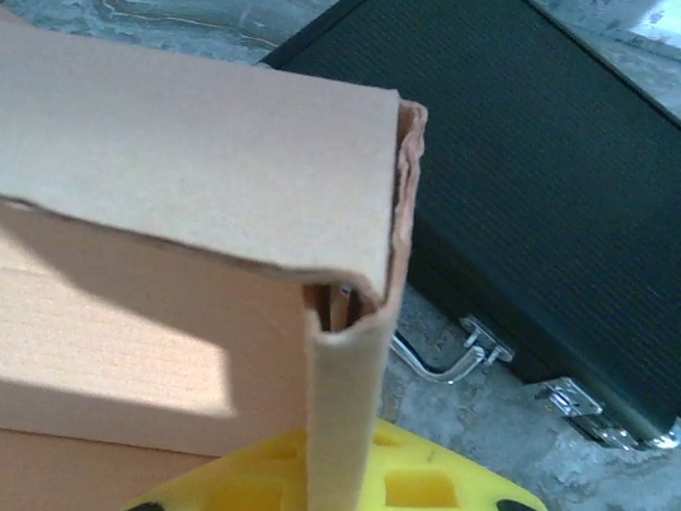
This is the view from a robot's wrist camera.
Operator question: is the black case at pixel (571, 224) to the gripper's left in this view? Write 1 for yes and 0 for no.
0

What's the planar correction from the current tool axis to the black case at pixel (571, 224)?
Right: 13.7 cm, down: 2.7 cm.

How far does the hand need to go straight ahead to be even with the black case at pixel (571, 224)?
18.6 cm.

